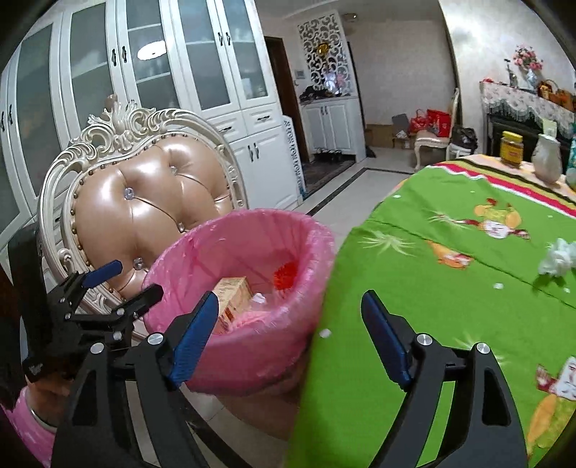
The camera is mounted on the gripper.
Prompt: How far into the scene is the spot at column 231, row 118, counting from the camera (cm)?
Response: Around 134.7 centimetres.

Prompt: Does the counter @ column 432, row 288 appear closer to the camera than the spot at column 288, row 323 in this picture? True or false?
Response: False

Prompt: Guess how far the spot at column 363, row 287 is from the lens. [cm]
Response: I'd estimate 22.3 centimetres.

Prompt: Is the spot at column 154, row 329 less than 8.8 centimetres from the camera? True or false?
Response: False

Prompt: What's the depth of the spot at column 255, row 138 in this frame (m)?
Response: It's about 1.551 metres away.

